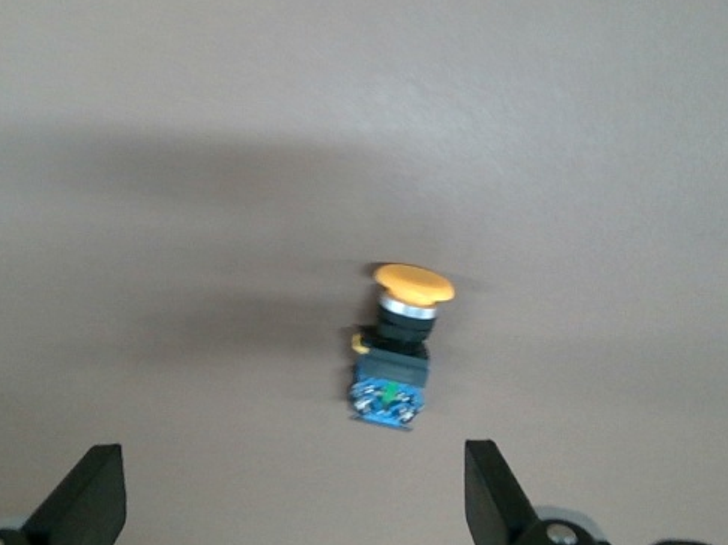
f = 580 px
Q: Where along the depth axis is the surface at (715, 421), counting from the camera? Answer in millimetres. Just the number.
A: 331
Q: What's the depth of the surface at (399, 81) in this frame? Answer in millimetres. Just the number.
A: 281
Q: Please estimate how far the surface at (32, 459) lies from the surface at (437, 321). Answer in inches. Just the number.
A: 9.4
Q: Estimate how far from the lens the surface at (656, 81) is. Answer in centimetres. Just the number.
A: 28.7
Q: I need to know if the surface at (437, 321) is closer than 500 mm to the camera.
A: Yes
